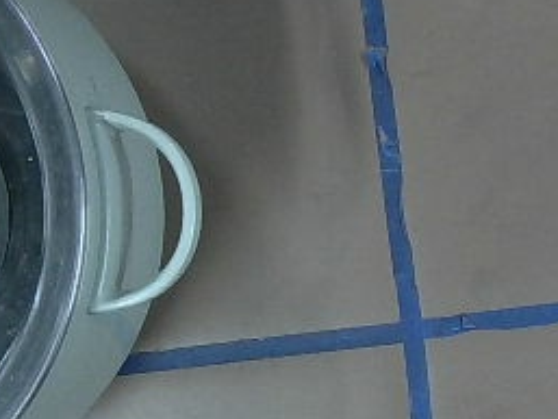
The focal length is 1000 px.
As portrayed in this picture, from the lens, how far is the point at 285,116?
0.48 meters

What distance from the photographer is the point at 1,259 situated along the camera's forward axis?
453 mm

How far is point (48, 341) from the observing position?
35.3 cm

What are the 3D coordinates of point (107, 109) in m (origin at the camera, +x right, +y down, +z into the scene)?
(-0.063, -0.037, 0.383)

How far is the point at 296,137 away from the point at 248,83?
3.4cm

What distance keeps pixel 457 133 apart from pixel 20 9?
20.6 centimetres

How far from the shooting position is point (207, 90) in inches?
18.92

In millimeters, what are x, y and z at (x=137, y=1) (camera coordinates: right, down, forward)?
(-66, -98, 484)

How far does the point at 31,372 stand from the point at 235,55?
191 millimetres

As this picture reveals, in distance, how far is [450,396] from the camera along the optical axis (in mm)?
466

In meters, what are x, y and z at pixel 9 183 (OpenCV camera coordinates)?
(-0.118, -0.011, 0.455)

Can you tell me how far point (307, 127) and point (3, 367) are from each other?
185mm

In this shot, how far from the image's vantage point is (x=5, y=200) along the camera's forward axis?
0.46 meters

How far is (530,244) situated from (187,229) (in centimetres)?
18.3

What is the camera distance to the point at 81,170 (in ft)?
1.16

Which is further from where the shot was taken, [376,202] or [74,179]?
[376,202]

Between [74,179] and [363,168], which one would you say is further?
[363,168]

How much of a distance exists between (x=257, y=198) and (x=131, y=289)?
0.11 m

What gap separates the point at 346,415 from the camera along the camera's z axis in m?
0.47

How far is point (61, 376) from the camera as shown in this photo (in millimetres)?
366
